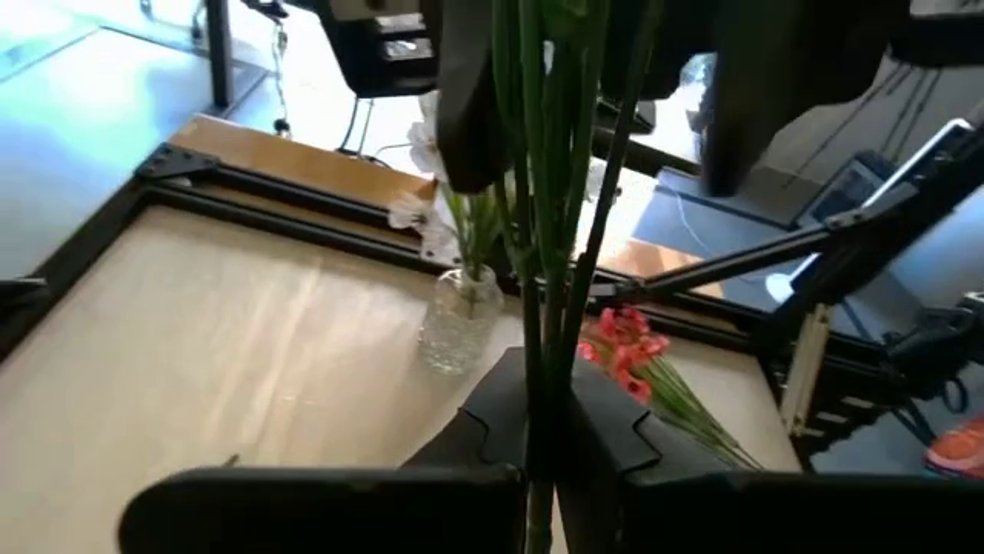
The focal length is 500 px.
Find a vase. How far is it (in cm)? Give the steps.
Location: (466, 302)
Edge pixels: (427, 307), (490, 328)
Size in pixels = sqrt((490 - 427)^2 + (328 - 307)^2) = 66 px
Physical size: about 6.1 cm
Depth = focal length * physical size / size in pixels = 500 * 6.1 / 66 = 46.2 cm
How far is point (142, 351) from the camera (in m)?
0.39
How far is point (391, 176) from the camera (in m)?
0.65
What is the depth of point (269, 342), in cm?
43.7
